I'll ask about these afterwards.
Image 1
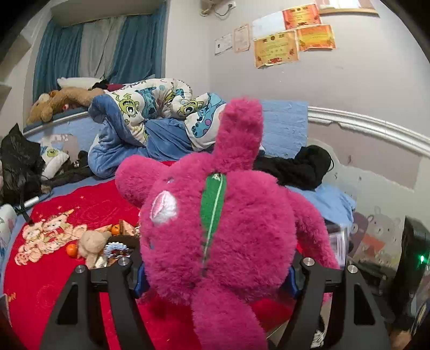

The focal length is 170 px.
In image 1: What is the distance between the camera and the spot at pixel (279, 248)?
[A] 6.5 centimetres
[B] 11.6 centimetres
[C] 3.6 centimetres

[A] 6.5 centimetres

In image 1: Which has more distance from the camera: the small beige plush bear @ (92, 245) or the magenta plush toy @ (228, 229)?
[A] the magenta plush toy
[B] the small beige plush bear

[B] the small beige plush bear

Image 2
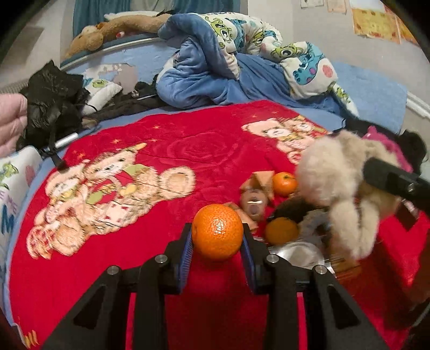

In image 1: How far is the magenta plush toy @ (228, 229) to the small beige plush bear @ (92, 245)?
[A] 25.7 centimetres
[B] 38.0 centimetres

[B] 38.0 centimetres

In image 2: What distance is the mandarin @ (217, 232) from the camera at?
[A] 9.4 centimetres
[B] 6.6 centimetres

[A] 9.4 centimetres

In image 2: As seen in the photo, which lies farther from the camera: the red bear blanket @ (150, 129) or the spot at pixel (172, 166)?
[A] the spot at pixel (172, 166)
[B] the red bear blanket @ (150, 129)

[B] the red bear blanket @ (150, 129)

